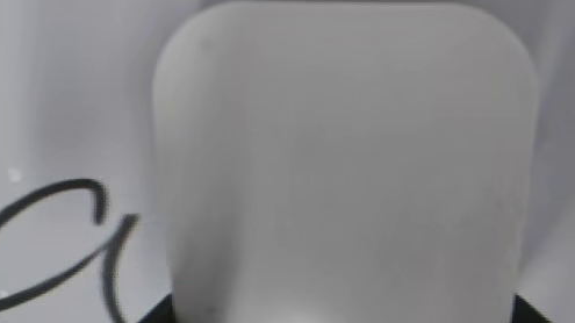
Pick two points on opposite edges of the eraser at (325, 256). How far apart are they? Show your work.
Real size: about 6.4 cm
Opposite edges: (170, 256), (518, 256)
Size in the image = 518 - 170 = 348 px
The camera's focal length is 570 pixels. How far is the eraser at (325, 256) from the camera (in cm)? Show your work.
Distance from the camera = focal length * real size / size in the image = 570 * 6.4 / 348 = 10.5 cm
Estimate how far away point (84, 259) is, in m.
0.14
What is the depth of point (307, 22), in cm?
9.4
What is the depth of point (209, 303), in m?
0.11
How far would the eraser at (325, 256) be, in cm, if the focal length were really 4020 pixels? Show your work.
Distance from the camera = focal length * real size / size in the image = 4020 * 6.4 / 348 = 73.9 cm
